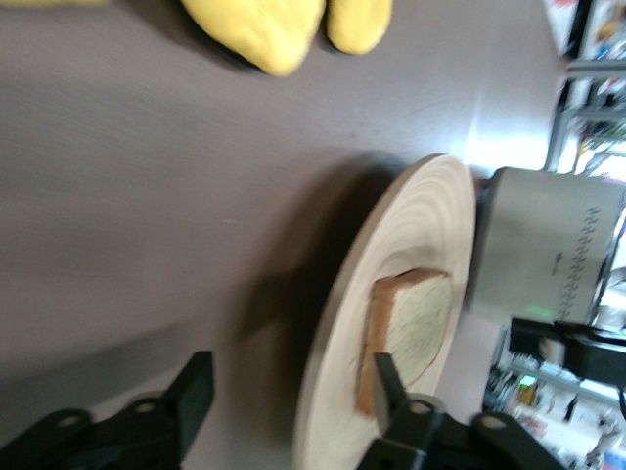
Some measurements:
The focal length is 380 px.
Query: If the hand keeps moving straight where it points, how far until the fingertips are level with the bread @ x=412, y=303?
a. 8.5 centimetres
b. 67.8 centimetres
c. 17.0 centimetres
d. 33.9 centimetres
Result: a. 8.5 centimetres
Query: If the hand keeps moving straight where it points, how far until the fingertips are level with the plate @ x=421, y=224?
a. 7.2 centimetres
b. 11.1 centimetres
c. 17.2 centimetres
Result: b. 11.1 centimetres
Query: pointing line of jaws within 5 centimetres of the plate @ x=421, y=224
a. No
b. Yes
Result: a. No
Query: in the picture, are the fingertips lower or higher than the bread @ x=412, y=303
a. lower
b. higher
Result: a. lower
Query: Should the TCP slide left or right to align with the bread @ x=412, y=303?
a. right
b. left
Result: a. right
